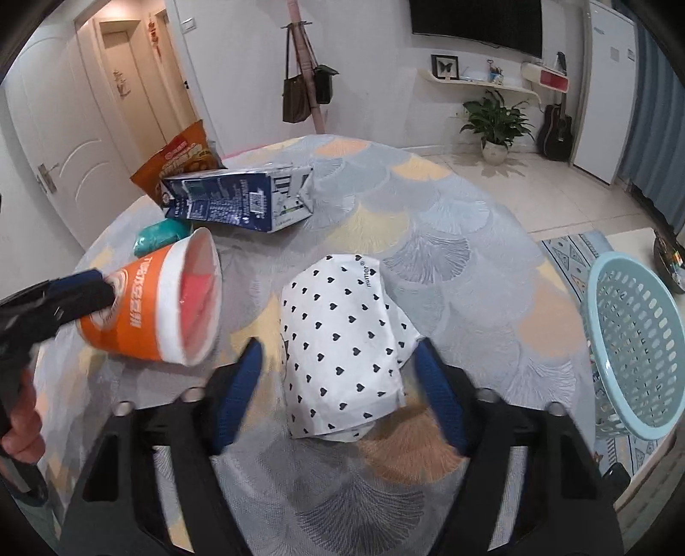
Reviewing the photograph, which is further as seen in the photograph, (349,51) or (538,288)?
(349,51)

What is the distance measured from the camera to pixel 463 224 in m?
0.17

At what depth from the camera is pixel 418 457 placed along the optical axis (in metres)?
0.10

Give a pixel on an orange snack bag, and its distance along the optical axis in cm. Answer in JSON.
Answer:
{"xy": [184, 161], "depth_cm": 18.5}

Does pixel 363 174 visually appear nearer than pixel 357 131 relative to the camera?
Yes

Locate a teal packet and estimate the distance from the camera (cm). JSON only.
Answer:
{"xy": [161, 235], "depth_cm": 18.4}

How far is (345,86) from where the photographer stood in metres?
1.27

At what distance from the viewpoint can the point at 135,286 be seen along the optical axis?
124mm

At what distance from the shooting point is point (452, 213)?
0.594 feet

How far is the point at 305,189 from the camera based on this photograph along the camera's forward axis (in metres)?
0.19

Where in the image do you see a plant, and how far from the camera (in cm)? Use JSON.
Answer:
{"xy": [497, 124], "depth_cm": 126.7}

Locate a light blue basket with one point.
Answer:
(638,351)

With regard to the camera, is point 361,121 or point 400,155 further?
point 361,121

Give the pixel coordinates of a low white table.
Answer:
(629,244)

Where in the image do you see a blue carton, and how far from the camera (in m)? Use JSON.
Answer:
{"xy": [240, 199], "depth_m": 0.161}

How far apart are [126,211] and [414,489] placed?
0.47 m

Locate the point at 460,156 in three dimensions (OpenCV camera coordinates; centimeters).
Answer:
(85.1, -88.4, 162.9)

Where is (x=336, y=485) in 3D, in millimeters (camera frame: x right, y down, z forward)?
(-3, 96, 95)

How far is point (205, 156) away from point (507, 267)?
0.854 ft

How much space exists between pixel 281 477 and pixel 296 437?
0.03 meters

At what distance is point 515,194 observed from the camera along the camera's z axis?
1.31 meters

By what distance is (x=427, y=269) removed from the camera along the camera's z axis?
156mm

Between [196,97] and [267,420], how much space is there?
70.08 inches
